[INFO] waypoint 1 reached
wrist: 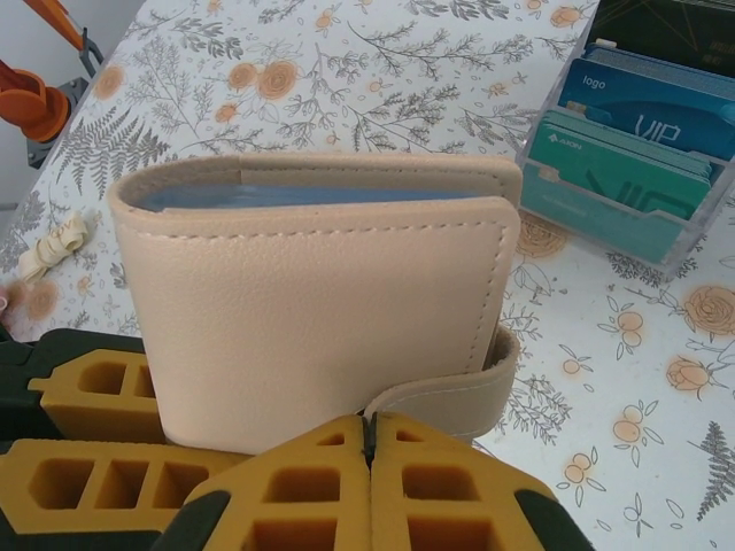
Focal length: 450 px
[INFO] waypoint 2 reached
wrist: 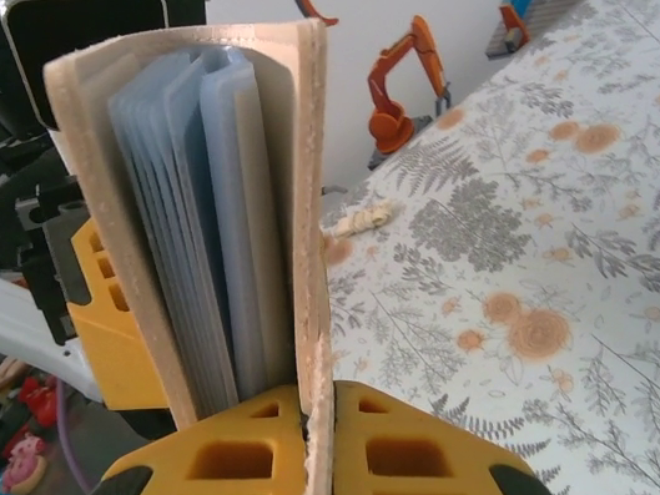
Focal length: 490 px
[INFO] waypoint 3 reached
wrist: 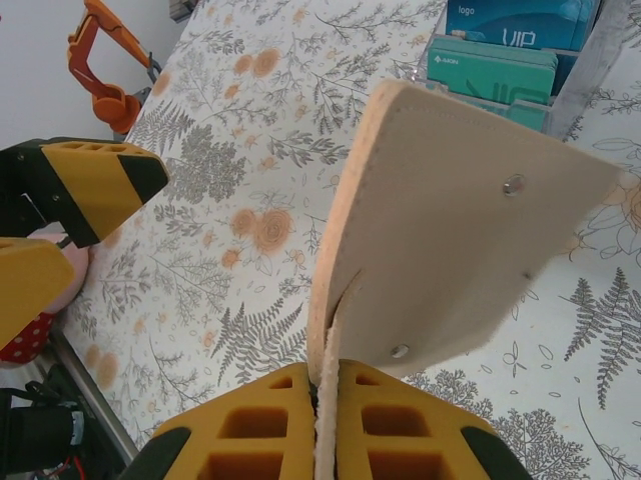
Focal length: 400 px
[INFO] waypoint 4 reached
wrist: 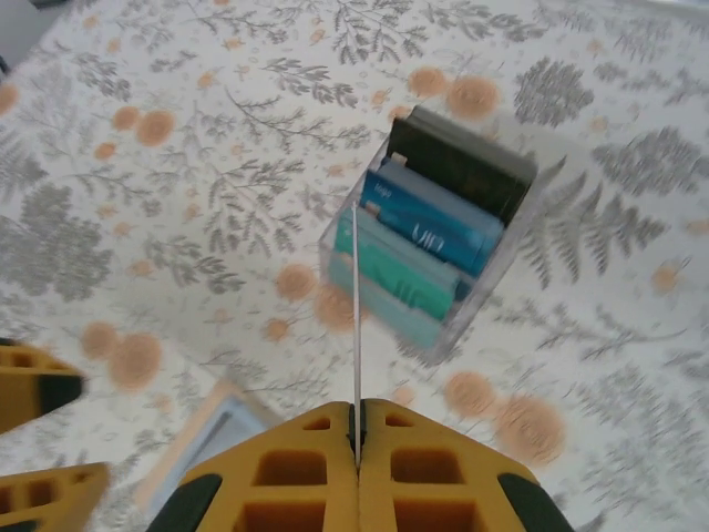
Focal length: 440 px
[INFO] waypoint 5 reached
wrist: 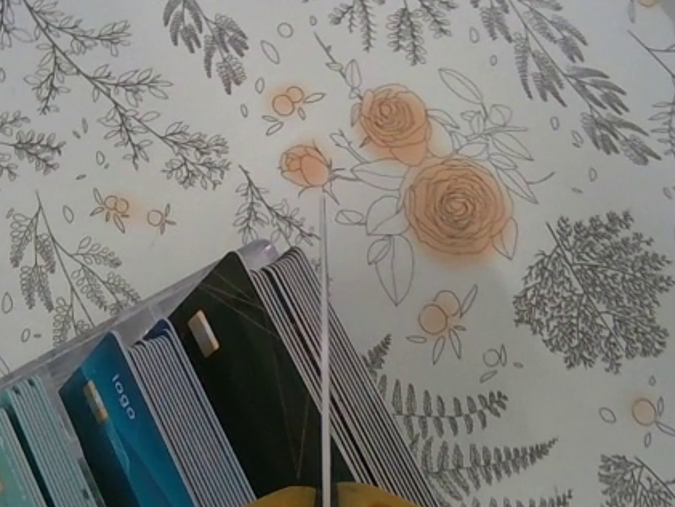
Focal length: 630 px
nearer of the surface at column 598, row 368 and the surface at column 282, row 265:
the surface at column 282, row 265
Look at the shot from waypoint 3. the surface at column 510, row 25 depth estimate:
0.250 meters
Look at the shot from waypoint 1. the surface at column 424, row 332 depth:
0.085 meters
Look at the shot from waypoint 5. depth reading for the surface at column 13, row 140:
0.229 meters
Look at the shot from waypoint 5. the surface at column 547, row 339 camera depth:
0.227 meters
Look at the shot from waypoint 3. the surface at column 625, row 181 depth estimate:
0.237 meters
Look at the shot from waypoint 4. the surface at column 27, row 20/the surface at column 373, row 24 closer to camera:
the surface at column 373, row 24
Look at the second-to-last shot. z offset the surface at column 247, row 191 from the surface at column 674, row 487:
0.127 meters
